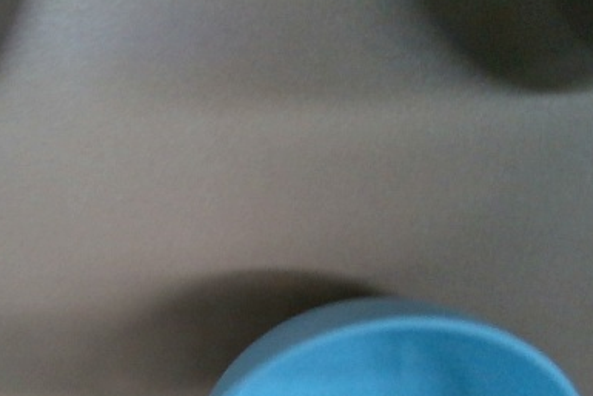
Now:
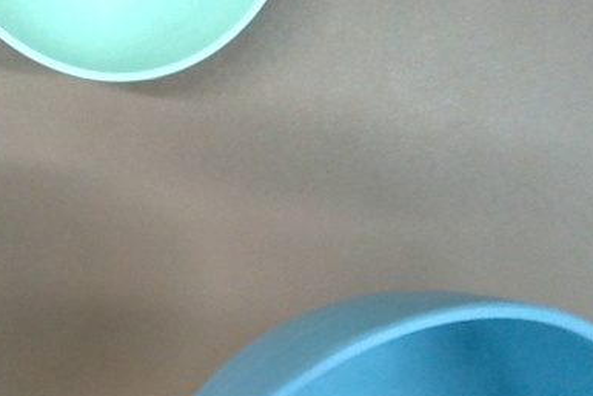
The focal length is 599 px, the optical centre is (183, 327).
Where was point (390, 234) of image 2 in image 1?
out of view
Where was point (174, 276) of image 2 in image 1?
out of view
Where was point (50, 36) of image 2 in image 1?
out of view
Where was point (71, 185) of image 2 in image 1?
out of view
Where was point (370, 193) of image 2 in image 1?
out of view
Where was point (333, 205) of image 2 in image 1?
out of view
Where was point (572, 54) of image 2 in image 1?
out of view
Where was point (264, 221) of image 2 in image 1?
out of view
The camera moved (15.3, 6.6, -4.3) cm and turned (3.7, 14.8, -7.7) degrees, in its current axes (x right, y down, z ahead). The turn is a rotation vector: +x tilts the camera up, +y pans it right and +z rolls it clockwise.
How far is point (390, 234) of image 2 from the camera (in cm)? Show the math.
Match in image 1: out of view, so can't triangulate
Depth ≈ 32.3 cm
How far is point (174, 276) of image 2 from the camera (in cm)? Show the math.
Match in image 1: out of view, so can't triangulate
Depth ≈ 31.4 cm
